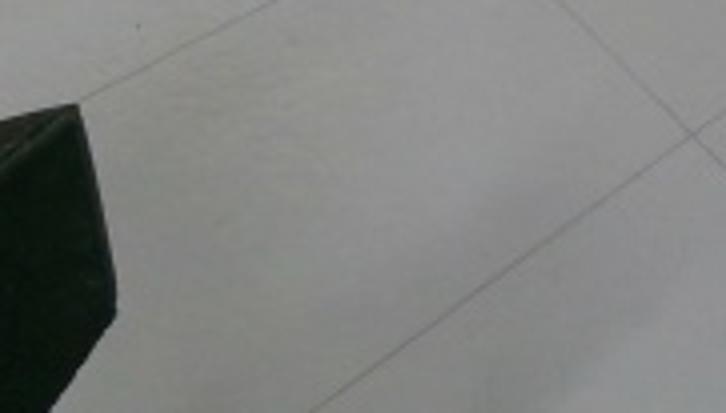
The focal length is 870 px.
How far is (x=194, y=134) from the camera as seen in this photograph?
0.691ft

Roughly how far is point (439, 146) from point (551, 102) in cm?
3.1

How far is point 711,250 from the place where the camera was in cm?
19.5

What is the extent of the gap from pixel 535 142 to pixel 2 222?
0.151 m

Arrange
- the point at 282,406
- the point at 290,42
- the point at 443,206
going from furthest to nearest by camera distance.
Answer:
the point at 290,42, the point at 443,206, the point at 282,406

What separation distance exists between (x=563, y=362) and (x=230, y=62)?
4.25 inches

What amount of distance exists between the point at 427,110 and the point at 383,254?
4.0cm

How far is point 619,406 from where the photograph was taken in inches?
7.03

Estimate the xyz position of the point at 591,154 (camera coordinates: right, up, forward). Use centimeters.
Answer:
(5.6, 1.3, 20.7)

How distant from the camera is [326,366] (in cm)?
18.4

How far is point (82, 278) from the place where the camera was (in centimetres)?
8.9

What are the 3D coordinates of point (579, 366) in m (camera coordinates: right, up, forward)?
(0.047, -0.035, 0.183)

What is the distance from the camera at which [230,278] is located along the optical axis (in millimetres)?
194

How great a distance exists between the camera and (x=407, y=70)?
0.718 ft

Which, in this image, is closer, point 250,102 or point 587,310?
point 587,310

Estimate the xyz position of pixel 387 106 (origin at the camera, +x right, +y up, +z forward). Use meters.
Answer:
(0.007, 0.024, 0.214)

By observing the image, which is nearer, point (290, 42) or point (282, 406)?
point (282, 406)

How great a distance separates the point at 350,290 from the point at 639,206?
7.1 centimetres

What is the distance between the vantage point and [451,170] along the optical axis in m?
0.206

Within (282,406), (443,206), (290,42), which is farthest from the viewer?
(290,42)

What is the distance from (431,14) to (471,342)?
0.089m

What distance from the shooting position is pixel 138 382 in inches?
7.23
